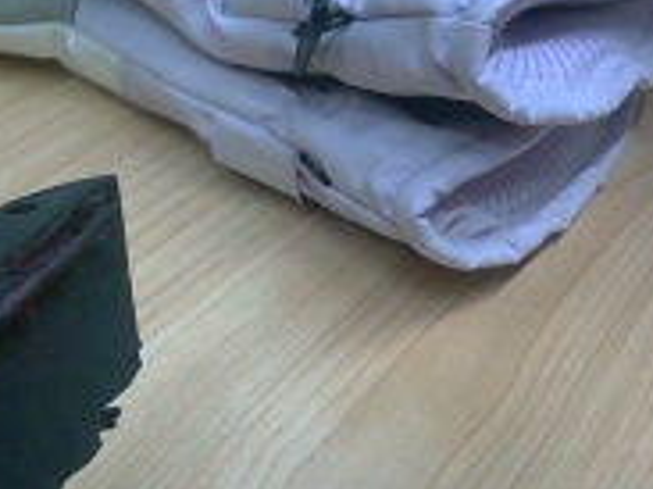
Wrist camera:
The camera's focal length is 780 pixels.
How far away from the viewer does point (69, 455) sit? 8 cm
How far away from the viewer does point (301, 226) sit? 19 cm
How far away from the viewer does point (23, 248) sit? 7 cm
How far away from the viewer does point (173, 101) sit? 21 cm
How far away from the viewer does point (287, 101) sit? 19 cm
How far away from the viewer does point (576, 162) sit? 20 cm
